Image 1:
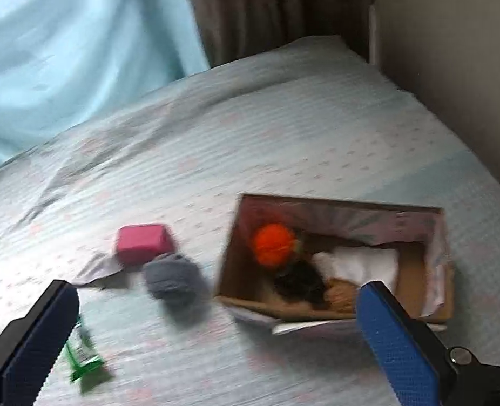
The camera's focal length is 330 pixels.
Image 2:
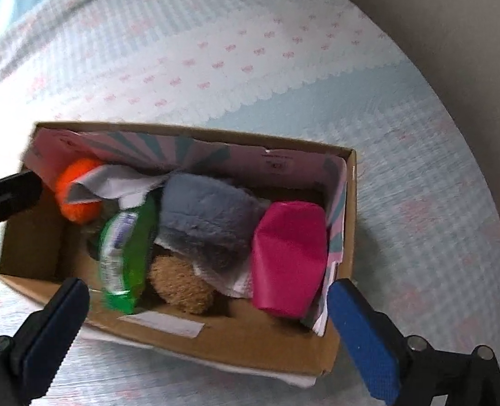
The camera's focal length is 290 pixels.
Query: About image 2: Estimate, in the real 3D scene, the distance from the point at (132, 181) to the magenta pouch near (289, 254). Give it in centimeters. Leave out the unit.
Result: 17.1
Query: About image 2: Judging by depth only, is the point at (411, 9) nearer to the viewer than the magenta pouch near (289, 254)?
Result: No.
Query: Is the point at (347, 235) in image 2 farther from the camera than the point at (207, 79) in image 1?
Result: No.
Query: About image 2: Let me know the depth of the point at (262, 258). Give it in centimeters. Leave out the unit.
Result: 22.5
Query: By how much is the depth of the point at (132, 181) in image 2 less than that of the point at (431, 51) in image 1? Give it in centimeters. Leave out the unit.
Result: 46.6
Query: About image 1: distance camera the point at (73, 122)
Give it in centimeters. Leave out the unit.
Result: 103.7
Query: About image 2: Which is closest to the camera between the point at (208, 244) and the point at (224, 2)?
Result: point at (208, 244)
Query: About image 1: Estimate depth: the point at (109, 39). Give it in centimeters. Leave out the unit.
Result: 89.9
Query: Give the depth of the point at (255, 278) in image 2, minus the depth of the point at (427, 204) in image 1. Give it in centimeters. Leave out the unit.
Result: -32.4
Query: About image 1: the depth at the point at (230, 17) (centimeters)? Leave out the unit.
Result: 82.6
